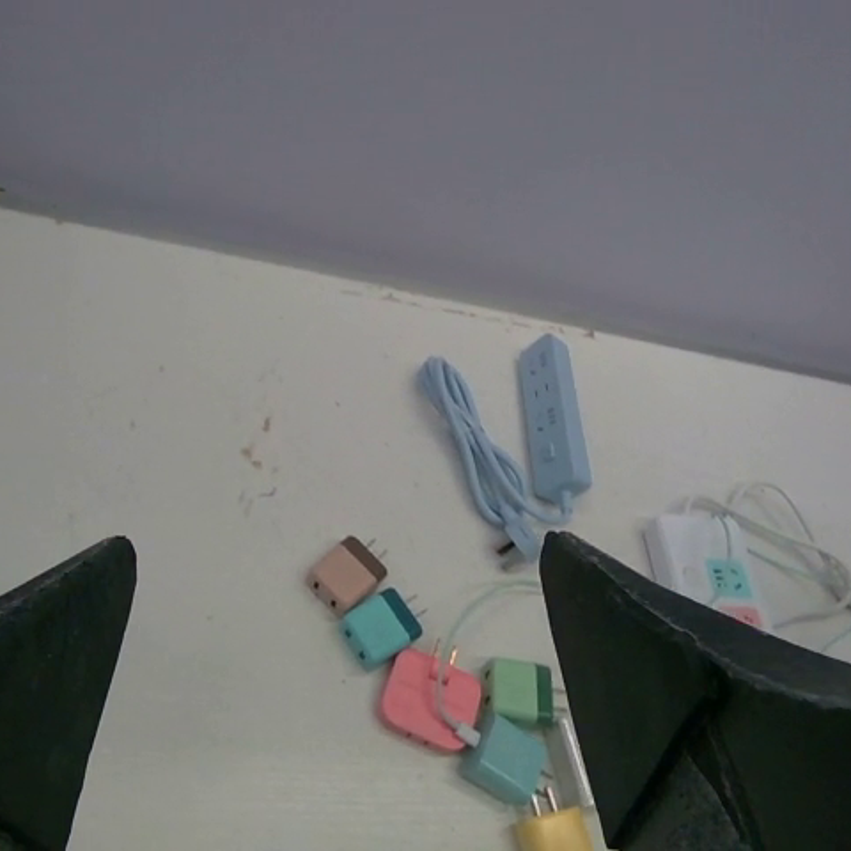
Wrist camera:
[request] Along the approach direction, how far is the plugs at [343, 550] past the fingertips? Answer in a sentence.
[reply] For the fingertips to be even with the plugs at [343, 550], the arm must advance 18.9 centimeters.
